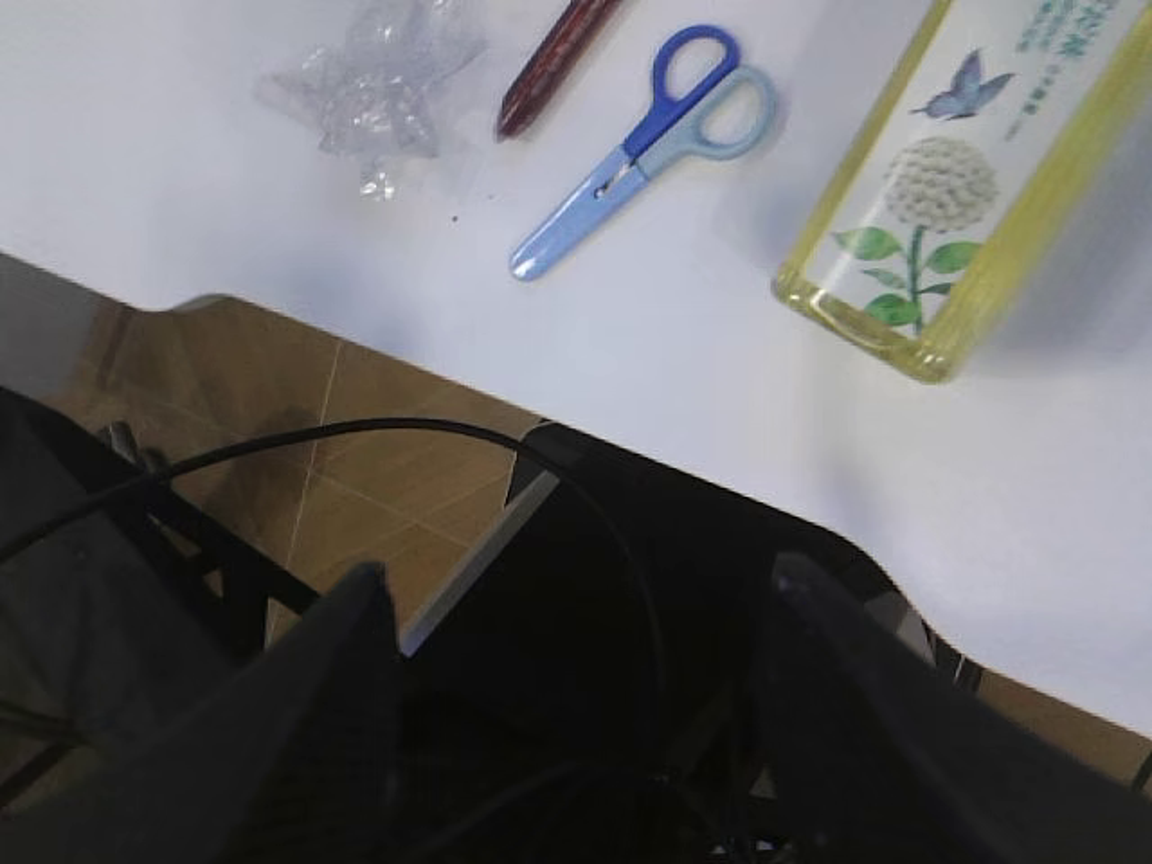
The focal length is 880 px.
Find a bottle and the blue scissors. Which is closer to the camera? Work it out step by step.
Bottle: pixel (1010, 98), depth ≈ 23.2 cm
Blue scissors: pixel (670, 135), depth ≈ 32.8 cm
Comparison: 23.2 < 32.8
Closer: bottle
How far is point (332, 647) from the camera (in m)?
0.093
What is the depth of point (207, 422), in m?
1.530
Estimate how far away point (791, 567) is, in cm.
11.2
